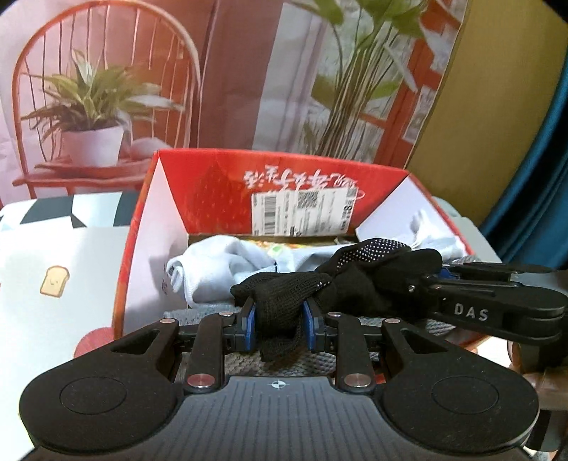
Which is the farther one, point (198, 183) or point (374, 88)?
point (374, 88)

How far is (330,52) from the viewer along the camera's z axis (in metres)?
0.395

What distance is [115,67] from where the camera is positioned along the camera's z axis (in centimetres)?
31.8

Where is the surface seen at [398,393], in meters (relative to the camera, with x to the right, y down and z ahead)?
(0.029, 0.037, 0.052)

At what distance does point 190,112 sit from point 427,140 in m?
0.557

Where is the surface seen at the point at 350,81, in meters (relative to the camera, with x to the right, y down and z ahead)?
(0.139, -0.312, 0.443)

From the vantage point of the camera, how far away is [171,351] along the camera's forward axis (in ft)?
0.261

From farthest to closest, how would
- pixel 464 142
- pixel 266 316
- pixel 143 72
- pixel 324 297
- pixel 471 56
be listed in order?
1. pixel 464 142
2. pixel 471 56
3. pixel 143 72
4. pixel 324 297
5. pixel 266 316

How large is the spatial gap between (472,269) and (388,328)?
0.122 m

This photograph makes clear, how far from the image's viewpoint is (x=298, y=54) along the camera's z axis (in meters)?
0.391

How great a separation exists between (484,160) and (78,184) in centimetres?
98.3

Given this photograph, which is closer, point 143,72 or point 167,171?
point 167,171

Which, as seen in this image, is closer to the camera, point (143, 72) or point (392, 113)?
point (143, 72)

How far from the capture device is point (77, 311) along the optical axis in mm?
225

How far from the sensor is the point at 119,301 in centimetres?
12.4

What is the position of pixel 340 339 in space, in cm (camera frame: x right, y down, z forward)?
(2.1, 3.3, 8.4)

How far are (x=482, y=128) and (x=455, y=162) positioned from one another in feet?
0.408

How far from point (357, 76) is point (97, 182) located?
580 mm

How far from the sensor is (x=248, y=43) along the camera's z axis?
35.8 cm

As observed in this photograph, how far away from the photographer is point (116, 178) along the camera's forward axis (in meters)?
0.476

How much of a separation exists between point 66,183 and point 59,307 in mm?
372

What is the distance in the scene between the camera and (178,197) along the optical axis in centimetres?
27.5

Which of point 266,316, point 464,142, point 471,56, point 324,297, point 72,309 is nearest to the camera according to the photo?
point 266,316
